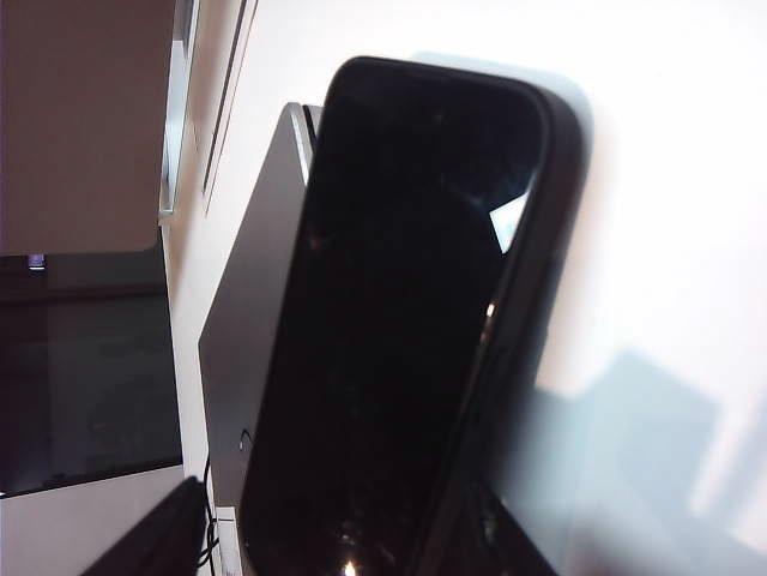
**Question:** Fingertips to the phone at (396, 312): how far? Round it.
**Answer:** The fingertips are 4 cm from the phone at (396, 312).

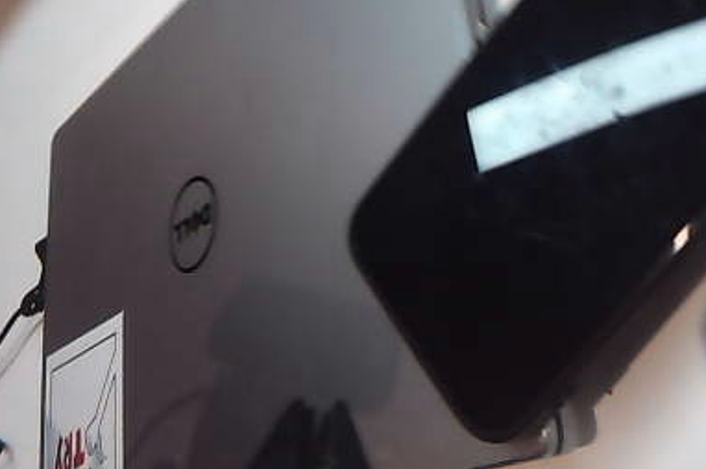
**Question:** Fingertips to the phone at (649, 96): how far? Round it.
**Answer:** The fingertips are 13 cm from the phone at (649, 96).

